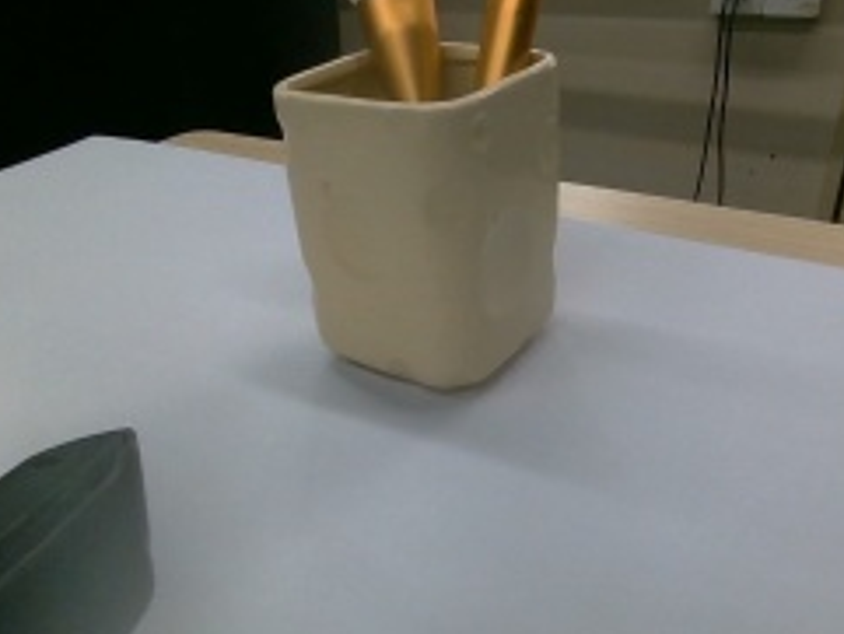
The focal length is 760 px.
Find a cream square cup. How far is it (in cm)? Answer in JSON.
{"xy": [422, 176], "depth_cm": 23.6}
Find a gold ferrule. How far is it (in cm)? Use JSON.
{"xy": [400, 26], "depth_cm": 27.7}
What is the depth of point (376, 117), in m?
0.233
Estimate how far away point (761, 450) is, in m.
0.253
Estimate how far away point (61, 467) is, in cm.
7.8
